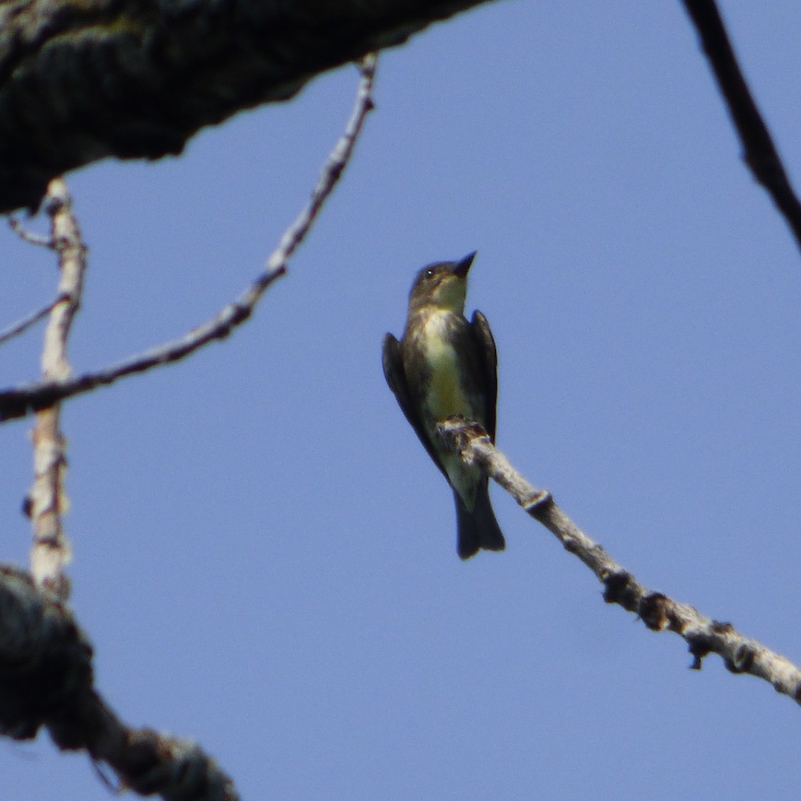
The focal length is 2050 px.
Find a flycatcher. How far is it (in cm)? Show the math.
Pixel: (449, 387)
Endpoints: (429, 265), (474, 553)
Span in pixels = √((474 − 429)² + (553 − 265)²) = 291 px
Actual span ≈ 15.5 cm
Depth = focal length × actual span ÷ span in pixels = 2050 × 15.5 ÷ 291 = 109.2 cm
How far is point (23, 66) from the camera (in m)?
0.483
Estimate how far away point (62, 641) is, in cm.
52.7
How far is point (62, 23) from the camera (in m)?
0.483
